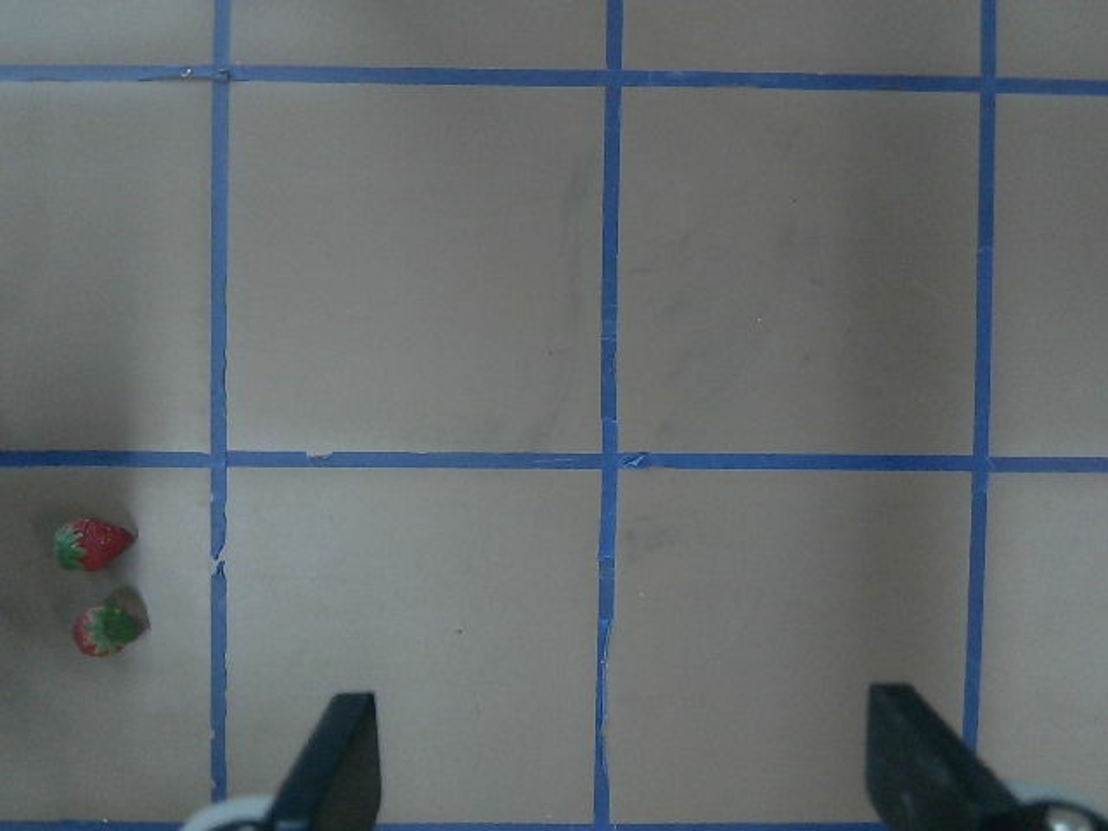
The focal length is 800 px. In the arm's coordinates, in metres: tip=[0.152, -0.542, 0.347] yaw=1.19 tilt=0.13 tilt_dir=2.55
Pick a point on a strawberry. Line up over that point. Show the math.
Strawberry: at (87, 544)
Going straight down, the gripper lands at: (567, 525)
Offset right in the image ≈ -0.286 m
Offset up in the image ≈ -0.004 m
Image right, in the arm's axes = (cos(yaw), sin(yaw)) = (cos(1.19), sin(1.19)) = (0.372, 0.928)
Image up, in the arm's axes = (-sin(yaw), cos(yaw)) = (-0.928, 0.372)
Move = offset right · image right + offset up · image up = -0.286 · (0.372, 0.928) + (-0.004) · (-0.928, 0.372) = (-0.103, -0.267) m
Target = tip + move = (0.152, -0.542) + (-0.103, -0.267) = (0.049, -0.809) m
Distance to move = √((-0.103)² + (-0.267)²) = 0.286 m
Lined up already (within 0.02 m)? 0.286 ≥ 0.02, so no
